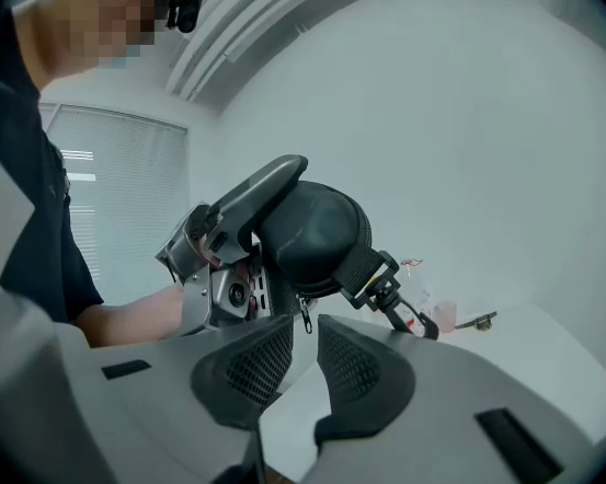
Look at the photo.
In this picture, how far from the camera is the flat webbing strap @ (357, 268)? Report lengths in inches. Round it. I'd say 3 in.
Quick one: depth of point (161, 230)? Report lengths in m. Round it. 0.90 m or so.
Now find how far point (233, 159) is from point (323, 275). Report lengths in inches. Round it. That's roughly 54 in.
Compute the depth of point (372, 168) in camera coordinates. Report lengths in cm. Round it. 61 cm, roughly.
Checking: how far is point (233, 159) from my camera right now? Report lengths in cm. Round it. Depth: 115 cm.
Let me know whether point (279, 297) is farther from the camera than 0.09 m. Yep.
